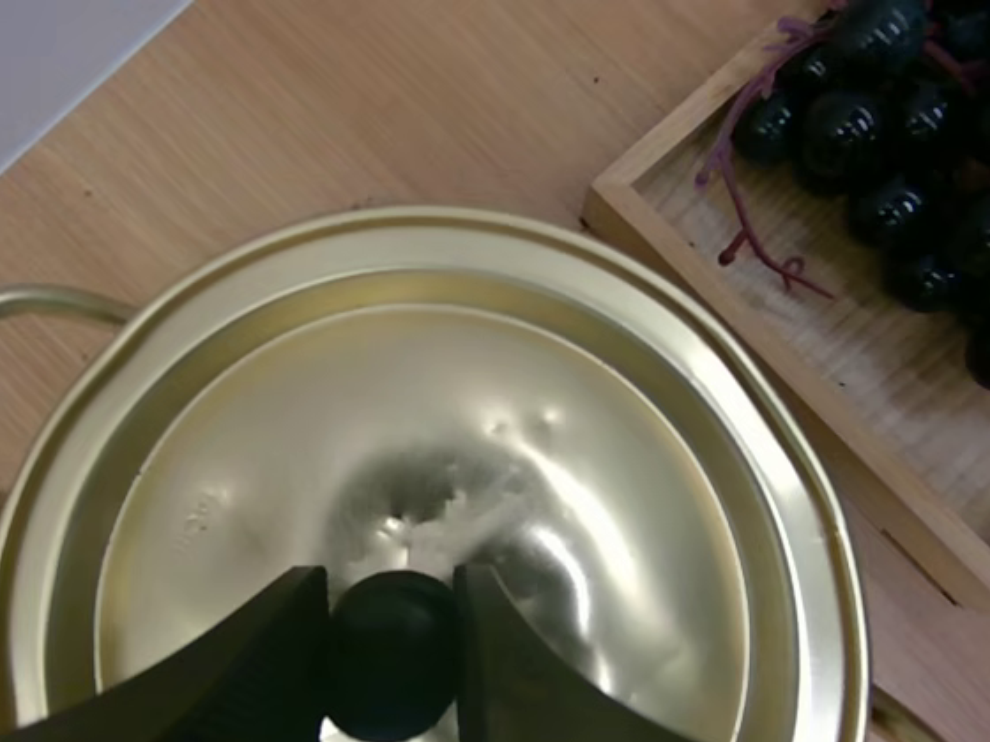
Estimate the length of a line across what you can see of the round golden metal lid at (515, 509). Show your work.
Actual size ≈ 16.6 cm
Edge pixels: (37, 443), (850, 556)
Apparent size = √((850 − 37)² + (556 − 443)²) = 821 px
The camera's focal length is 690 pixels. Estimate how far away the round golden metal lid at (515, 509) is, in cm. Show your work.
Distance = focal length × actual size ÷ apparent size = 690 × 16.6 ÷ 821 = 14.0 cm
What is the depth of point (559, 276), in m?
0.140
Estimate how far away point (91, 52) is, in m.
0.232
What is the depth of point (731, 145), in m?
0.193
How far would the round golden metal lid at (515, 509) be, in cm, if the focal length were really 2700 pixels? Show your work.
Distance = focal length × actual size ÷ apparent size = 2700 × 16.6 ÷ 821 = 54.6 cm
